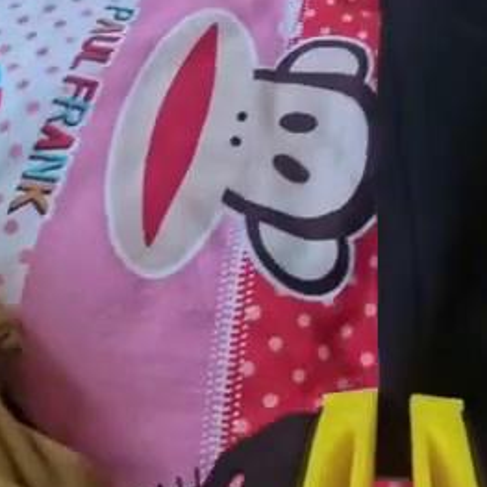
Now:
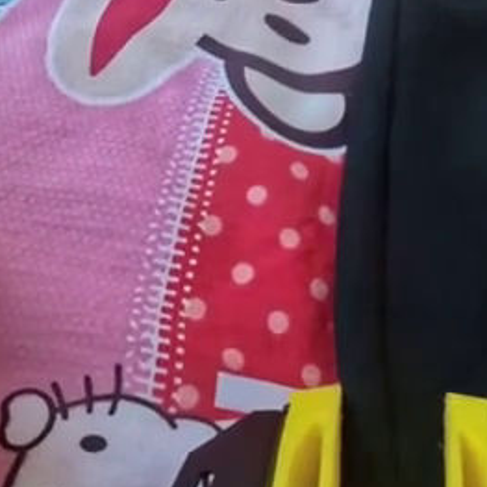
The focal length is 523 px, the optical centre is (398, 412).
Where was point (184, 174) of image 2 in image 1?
[225, 331]
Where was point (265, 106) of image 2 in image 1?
[278, 262]
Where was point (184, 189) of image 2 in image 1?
[226, 344]
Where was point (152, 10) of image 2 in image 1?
[183, 164]
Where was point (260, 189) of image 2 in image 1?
[277, 339]
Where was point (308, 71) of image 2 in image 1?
[310, 214]
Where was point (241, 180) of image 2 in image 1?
[265, 333]
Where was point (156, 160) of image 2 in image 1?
[204, 322]
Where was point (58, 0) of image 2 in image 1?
[104, 160]
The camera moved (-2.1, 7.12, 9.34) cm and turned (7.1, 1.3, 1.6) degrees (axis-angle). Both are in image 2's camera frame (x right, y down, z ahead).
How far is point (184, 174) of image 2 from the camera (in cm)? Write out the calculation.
Match in image 1: (225, 331)
Lens distortion: too large to triangulate
Depth ≈ 15.1 cm
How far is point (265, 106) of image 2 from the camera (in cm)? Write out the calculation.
Match in image 1: (278, 262)
Lens distortion: too large to triangulate
Depth ≈ 17.4 cm
